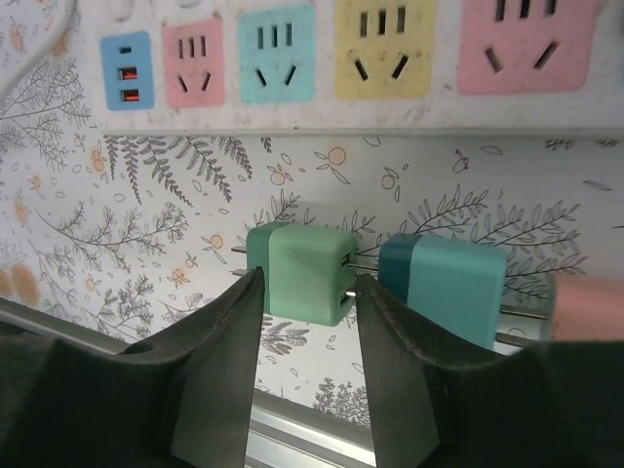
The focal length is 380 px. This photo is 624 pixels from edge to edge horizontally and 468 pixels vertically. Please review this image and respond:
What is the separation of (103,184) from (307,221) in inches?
6.09

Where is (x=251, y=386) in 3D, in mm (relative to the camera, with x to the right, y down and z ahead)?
(-20, 49, 120)

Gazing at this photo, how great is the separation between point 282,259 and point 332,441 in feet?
0.386

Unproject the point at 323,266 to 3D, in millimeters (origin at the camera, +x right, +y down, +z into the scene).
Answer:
(4, 14, 158)

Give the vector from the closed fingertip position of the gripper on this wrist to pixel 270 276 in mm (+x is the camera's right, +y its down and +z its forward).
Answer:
(-17, 0, 20)

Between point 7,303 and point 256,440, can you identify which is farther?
point 7,303

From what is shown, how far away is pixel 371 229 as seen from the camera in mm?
174

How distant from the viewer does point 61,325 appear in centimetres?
32.1

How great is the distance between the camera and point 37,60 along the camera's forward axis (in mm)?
244

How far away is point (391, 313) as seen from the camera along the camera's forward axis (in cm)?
10.0

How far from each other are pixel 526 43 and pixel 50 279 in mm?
357

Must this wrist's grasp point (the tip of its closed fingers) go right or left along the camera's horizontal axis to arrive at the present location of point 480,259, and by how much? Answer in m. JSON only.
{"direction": "right", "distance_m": 0.060}

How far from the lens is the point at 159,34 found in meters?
0.168

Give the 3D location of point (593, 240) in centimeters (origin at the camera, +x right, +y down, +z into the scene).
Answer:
(10.0, 0.3, 13.6)

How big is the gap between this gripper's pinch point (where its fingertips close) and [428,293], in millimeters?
45

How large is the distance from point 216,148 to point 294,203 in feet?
0.178

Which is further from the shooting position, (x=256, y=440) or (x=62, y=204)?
(x=62, y=204)

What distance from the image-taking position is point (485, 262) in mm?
133

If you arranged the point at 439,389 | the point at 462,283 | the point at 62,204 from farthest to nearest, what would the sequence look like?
the point at 62,204
the point at 462,283
the point at 439,389

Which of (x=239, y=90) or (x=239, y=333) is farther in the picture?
(x=239, y=90)

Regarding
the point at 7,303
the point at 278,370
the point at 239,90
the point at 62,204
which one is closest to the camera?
the point at 239,90

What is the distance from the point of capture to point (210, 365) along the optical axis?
0.073 metres

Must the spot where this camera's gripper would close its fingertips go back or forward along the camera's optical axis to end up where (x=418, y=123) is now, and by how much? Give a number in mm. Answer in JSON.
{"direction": "back", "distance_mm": 23}

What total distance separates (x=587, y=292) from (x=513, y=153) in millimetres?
54

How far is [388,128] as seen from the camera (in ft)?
0.431

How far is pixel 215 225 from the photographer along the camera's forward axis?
8.55 inches

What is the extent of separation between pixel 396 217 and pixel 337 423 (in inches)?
4.72
